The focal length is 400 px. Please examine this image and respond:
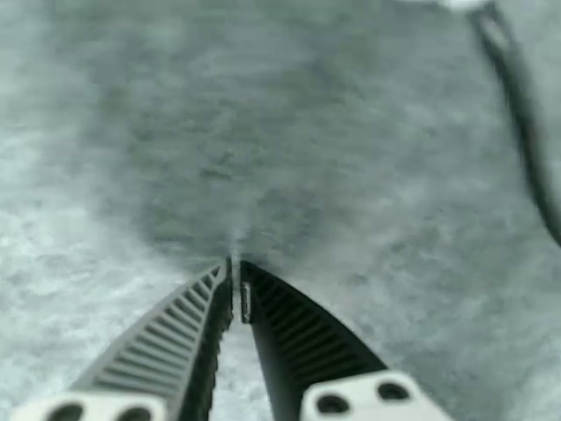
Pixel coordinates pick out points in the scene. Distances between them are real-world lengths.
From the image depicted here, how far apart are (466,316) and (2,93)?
15.6cm

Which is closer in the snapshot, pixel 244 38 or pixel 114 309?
pixel 244 38

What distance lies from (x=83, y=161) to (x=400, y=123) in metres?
0.092

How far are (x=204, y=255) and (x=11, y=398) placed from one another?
0.280 feet

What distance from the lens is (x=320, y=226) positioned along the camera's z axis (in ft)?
0.418

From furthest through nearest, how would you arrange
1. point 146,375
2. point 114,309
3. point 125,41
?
point 114,309 > point 125,41 > point 146,375

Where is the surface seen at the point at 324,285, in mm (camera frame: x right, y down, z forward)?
(15, 25, 133)

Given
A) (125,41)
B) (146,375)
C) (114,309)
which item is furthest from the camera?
(114,309)

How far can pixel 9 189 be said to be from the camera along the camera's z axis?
4.34 inches

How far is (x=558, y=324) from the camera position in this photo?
14.3cm

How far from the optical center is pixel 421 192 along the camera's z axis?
0.415 feet

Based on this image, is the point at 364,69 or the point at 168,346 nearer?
the point at 168,346

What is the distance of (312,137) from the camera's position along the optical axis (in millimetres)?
118

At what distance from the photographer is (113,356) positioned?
0.081m

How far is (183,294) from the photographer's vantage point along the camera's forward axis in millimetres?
102

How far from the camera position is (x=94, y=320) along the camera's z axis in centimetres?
12.7

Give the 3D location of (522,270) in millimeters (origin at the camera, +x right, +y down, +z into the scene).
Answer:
(83, 21, 137)

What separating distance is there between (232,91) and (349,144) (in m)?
0.038

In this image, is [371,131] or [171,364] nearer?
[171,364]

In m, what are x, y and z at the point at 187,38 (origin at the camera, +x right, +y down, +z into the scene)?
(-0.024, -0.045, 0.104)

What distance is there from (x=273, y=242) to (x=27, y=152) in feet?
0.241

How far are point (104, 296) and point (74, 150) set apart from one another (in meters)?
0.046

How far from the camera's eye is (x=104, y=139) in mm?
112
